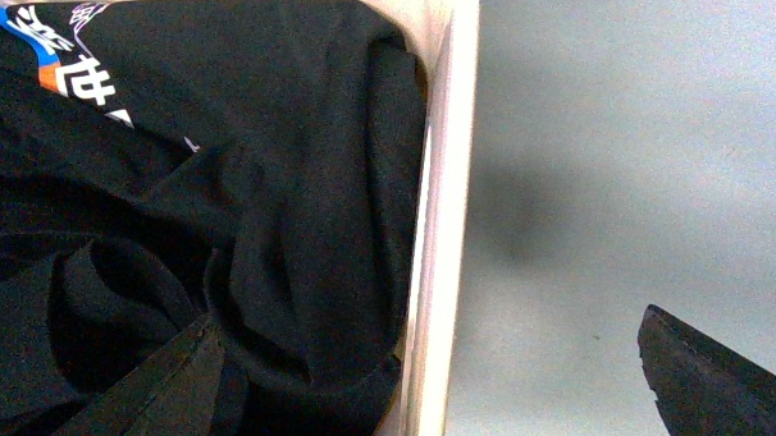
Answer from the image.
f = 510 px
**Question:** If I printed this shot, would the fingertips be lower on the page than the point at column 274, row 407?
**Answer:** No.

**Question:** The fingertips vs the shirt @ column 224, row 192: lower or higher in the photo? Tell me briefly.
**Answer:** The fingertips are lower in the photo.

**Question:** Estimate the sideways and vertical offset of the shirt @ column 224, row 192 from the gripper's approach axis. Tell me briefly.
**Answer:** It's 8.1cm to the left and 4.6cm down.

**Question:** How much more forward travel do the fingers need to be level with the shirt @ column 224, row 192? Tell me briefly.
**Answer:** That'd be 14.0cm.

